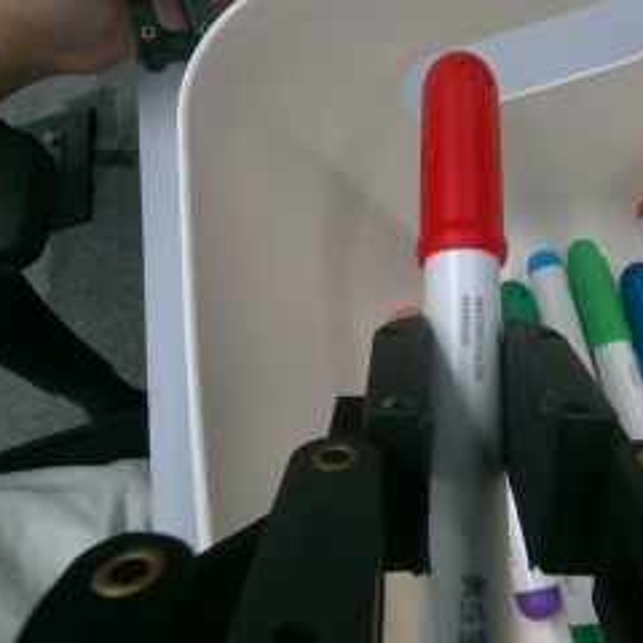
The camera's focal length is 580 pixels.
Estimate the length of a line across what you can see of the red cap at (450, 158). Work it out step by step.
True size ≈ 1.5 cm
Edges: (421, 158), (499, 158)
Size in pixels = 499 − 421 = 78 px
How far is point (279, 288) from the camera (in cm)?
14.7
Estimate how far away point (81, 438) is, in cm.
48.1
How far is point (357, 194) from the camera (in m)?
0.20
